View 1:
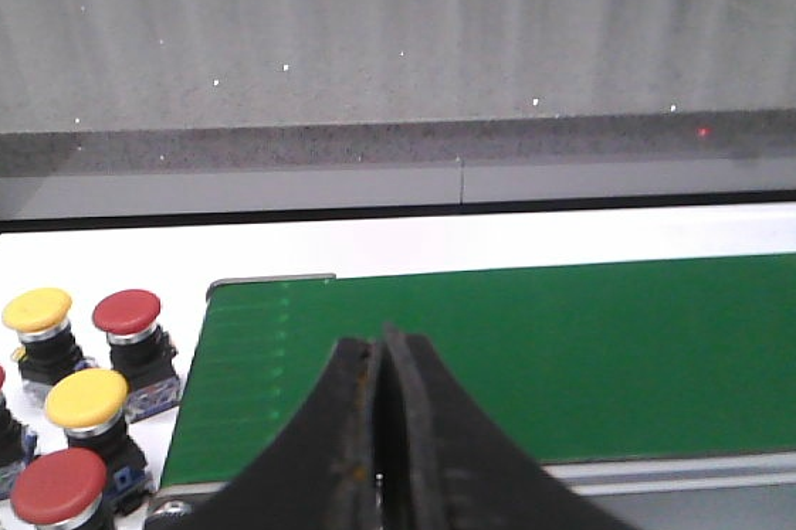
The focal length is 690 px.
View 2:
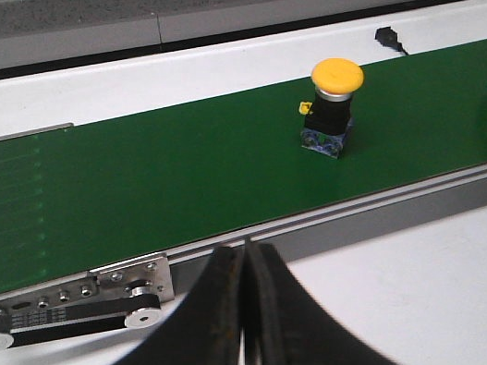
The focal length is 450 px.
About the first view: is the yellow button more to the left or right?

left

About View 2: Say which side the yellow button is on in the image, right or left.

right

